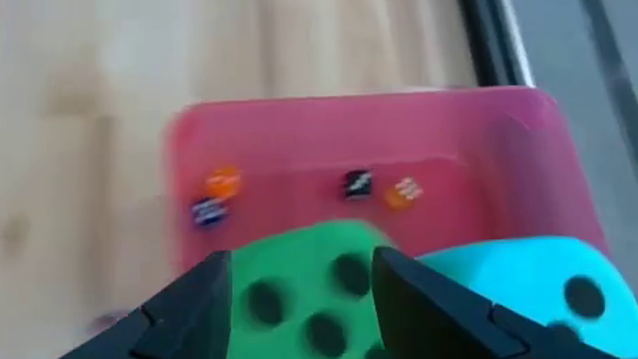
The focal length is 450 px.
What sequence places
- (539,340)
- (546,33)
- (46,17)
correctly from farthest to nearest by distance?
(546,33)
(46,17)
(539,340)

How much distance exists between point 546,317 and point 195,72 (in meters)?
0.21

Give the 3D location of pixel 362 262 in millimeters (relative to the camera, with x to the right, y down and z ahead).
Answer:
(15, 29, 160)

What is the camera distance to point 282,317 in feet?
0.48

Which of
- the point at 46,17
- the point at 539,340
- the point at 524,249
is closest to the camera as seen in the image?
the point at 539,340

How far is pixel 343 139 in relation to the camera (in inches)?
9.07

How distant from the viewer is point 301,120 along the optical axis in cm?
20.4

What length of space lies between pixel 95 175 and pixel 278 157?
0.320 feet

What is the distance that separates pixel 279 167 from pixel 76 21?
0.15 m

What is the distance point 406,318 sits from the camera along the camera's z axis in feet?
0.29

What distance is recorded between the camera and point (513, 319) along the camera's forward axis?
7.2 centimetres

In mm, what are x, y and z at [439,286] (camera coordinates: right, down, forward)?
(22, 20, 84)

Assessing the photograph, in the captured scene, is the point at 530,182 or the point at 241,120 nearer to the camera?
the point at 241,120

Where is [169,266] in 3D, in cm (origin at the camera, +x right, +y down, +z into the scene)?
(-7.6, 4.4, 22.0)

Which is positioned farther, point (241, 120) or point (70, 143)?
point (70, 143)

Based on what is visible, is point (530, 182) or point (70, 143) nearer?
point (70, 143)

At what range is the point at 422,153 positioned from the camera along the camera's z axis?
26.4cm

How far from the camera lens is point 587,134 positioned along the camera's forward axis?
1.41m

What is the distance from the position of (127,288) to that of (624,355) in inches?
8.20

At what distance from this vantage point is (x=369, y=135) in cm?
23.3

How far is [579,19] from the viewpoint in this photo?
1577 mm

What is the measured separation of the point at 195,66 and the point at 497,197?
19.2 centimetres

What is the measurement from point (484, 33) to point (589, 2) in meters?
1.61
